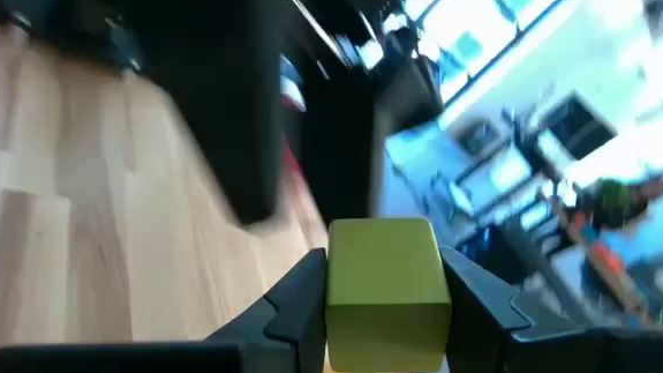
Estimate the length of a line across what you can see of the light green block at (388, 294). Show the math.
Physical size ≈ 4.0 cm
Endpoints: (388, 218), (388, 372)
Size in pixels = 372 - 218 = 154 px
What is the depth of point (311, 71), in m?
0.131
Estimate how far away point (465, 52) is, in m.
4.037
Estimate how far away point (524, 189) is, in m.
3.571
